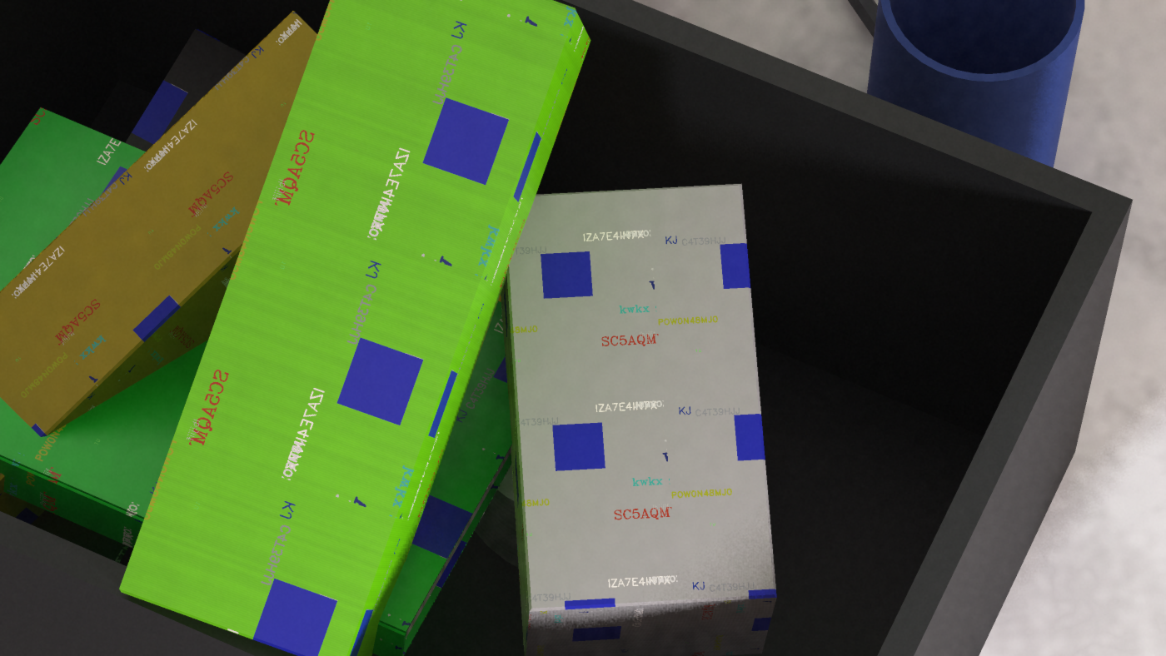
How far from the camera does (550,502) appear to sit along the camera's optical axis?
1.380m

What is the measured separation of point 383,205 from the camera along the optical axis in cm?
134.2

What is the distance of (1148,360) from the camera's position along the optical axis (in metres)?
1.589

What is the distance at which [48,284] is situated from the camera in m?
1.432

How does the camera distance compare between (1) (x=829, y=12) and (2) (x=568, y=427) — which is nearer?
(2) (x=568, y=427)

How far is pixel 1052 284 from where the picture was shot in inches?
57.73

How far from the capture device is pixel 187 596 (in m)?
1.339

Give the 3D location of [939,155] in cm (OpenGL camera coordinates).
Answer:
(11.3, 5.5, -143.2)

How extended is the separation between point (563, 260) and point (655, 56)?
9.1cm

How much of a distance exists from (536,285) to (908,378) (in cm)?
20.4

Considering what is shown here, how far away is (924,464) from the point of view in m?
1.564

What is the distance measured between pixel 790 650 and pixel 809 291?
122 mm

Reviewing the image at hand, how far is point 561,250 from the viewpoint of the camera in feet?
4.616

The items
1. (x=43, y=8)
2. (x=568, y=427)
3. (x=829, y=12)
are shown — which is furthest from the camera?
(x=829, y=12)

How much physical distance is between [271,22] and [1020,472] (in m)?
0.315

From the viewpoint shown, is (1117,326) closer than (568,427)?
No

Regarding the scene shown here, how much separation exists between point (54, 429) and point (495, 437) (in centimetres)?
14.0

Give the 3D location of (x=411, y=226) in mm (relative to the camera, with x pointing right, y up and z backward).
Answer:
(-51, 30, -1341)

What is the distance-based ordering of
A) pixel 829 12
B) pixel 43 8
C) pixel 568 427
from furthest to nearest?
pixel 829 12 > pixel 43 8 > pixel 568 427

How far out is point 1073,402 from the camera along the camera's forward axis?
1.498 m

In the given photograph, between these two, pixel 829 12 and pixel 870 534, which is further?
pixel 829 12

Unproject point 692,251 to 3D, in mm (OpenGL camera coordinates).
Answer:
(34, 24, -1408)
